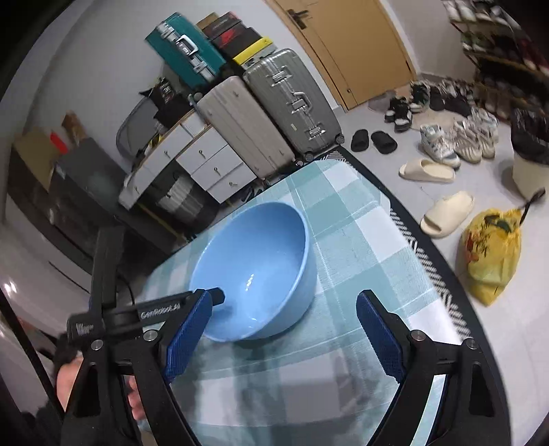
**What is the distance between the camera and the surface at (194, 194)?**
149.1 centimetres

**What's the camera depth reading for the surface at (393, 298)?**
19.1 centimetres

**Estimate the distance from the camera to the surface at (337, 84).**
137.3 centimetres

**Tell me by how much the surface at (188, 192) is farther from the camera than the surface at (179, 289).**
100.9 centimetres

